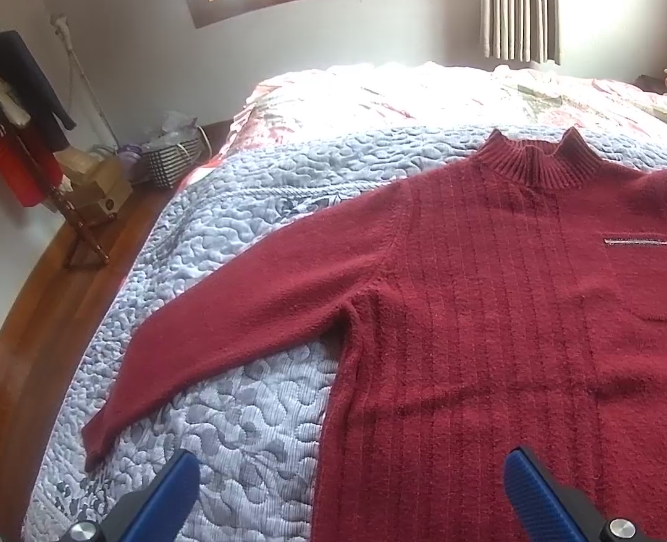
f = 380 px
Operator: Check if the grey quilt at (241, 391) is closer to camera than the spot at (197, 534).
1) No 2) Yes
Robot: 1
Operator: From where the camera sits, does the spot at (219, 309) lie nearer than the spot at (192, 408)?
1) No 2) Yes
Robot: 1
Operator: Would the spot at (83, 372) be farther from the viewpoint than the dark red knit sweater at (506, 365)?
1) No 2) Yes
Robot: 2
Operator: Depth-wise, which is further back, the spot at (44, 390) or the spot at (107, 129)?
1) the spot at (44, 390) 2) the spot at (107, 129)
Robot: 2
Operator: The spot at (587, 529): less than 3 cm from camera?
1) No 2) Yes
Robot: 1
